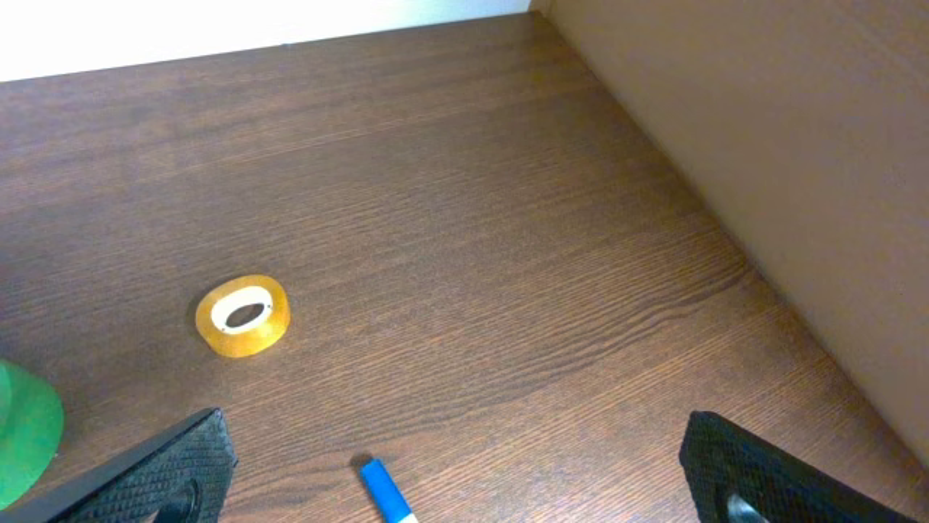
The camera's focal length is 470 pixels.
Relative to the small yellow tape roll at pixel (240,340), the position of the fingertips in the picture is lower.
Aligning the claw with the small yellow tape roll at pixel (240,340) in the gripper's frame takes 14.7 centimetres left and 10.7 centimetres down.
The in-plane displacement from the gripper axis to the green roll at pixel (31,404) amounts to 23.9 centimetres left and 10.9 centimetres down.
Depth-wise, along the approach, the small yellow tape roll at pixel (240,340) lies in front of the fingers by 18.8 centimetres.
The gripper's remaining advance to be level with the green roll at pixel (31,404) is 12.9 centimetres.
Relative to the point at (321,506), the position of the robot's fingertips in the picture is higher.
